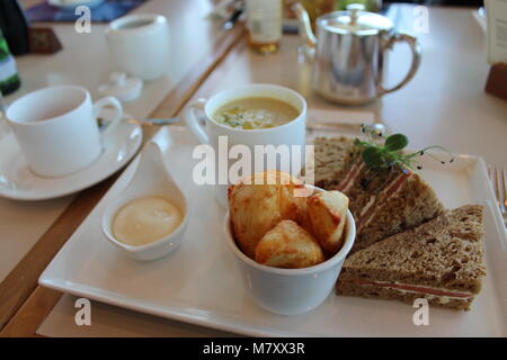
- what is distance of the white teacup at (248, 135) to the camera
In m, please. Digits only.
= 0.482
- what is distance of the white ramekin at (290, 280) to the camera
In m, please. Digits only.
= 0.402
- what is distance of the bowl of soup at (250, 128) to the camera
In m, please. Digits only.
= 0.515
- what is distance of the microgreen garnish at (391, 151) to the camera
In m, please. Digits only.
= 0.485
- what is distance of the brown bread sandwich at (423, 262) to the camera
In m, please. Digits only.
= 0.450
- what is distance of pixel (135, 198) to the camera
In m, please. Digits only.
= 0.510
